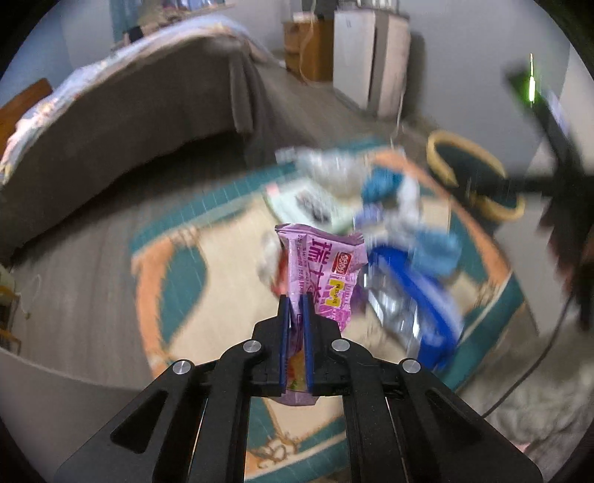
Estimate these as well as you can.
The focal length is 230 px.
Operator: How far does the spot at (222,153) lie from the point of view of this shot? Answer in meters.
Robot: Its depth is about 0.820 m.
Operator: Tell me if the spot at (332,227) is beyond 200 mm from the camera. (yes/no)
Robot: Yes
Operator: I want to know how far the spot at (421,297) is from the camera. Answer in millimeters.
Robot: 190 mm, roughly.
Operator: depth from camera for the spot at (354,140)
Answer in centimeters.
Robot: Somewhere near 84.6 cm.
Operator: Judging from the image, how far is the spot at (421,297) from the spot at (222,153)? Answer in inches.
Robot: About 33.8 in, straight-line.
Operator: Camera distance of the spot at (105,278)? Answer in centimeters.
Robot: Estimated at 52.7 cm.
